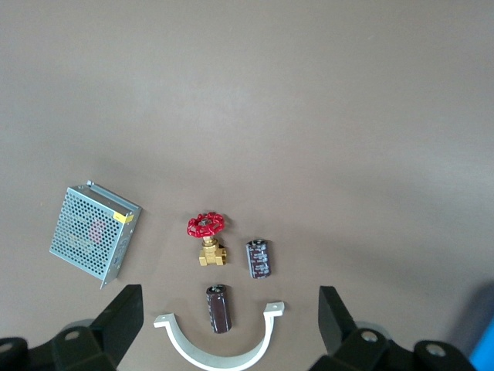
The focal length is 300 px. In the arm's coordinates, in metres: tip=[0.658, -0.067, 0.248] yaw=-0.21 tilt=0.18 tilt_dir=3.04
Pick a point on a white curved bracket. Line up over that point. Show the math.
White curved bracket: at (177, 338)
Where the gripper would land: (274, 213)
Error right in the picture ≈ -0.148 m
Error up in the picture ≈ -0.193 m
Picture right, in the arm's axes = (cos(yaw), sin(yaw)) = (cos(-0.21), sin(-0.21)) = (0.978, -0.208)
Picture up, in the arm's axes = (-sin(yaw), cos(yaw)) = (0.208, 0.978)
Move = error right × picture right + error up × picture up = -0.148 × (0.978, -0.208) + (-0.193) × (0.208, 0.978) = (-0.185, -0.158) m
Goal = tip + move = (0.658, -0.067) + (-0.185, -0.158) = (0.473, -0.225) m
Distance to move = √((-0.185)² + (-0.158)²) = 0.243 m
Already lined up (within 0.02 m)? 0.243 ≥ 0.02, so no
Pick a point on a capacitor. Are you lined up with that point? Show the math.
Capacitor: at (214, 293)
Where the gripper would land: (274, 213)
Error right in the picture ≈ -0.084 m
Error up in the picture ≈ -0.113 m
Picture right, in the arm's axes = (cos(yaw), sin(yaw)) = (cos(-0.21), sin(-0.21)) = (0.978, -0.208)
Picture up, in the arm's axes = (-sin(yaw), cos(yaw)) = (0.208, 0.978)
Move = error right × picture right + error up × picture up = -0.084 × (0.978, -0.208) + (-0.113) × (0.208, 0.978) = (-0.106, -0.093) m
Goal = tip + move = (0.658, -0.067) + (-0.106, -0.093) = (0.552, -0.160) m
Distance to move = √((-0.106)² + (-0.093)²) = 0.141 m
Lined up (within 0.02 m)? 0.141 ≥ 0.02, so no
